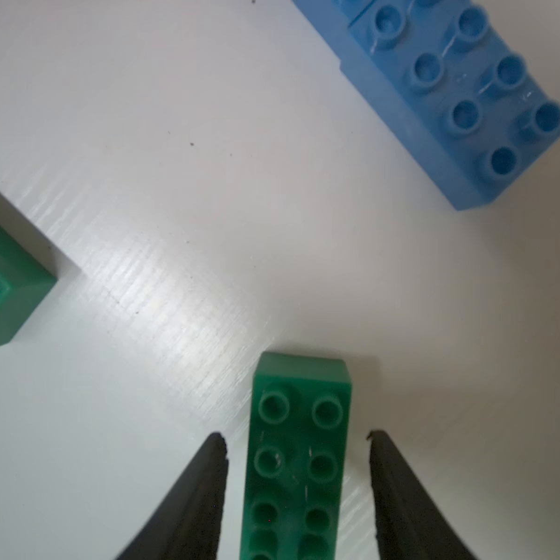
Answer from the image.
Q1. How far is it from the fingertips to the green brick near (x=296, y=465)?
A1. 0.003 metres.

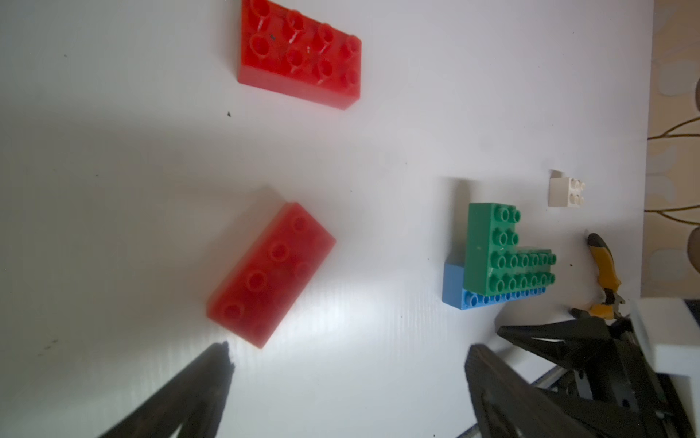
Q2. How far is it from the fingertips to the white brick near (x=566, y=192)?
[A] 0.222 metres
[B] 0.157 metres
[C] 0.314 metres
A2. C

